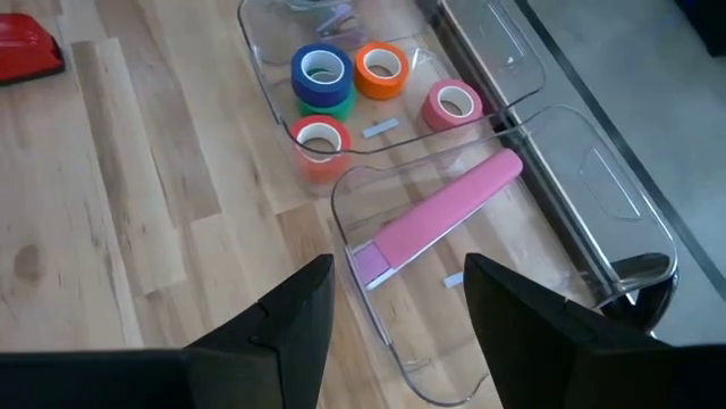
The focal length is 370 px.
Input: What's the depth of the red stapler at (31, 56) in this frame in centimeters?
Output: 33.6 cm.
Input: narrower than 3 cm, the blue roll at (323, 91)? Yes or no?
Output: No.
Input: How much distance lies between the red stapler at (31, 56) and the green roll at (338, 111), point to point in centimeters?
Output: 28.5 cm.
